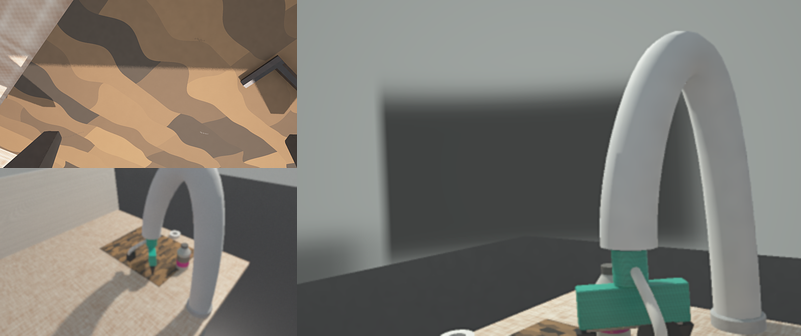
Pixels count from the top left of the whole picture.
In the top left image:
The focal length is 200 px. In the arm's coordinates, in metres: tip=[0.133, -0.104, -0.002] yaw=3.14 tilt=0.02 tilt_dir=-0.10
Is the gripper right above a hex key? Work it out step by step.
Hex key: pixel (268, 68)
Spot straight below the gripper: (171, 116)
Offset right in the image ≈ 0.035 m
Offset up in the image ≈ 0.033 m
Image right, in the arm's axes = (cos(yaw), sin(yaw)) = (cos(3.14), sin(3.14)) = (-1.000, 0.002)
Image up, in the arm's axes = (-sin(yaw), cos(yaw)) = (-0.002, -1.000)
Move = offset right * image right + offset up * image up = 0.035 * (-1.000, 0.002) + 0.033 * (-0.002, -1.000) = (-0.035, -0.033) m
Target = tip + move = (0.133, -0.104) + (-0.035, -0.033) = (0.098, -0.137) m
Distance to move = sqrt((-0.035)^2 + (-0.033)^2) = 0.048 m
Lined up (within 0.02 m)? 0.048 >= 0.02, so no
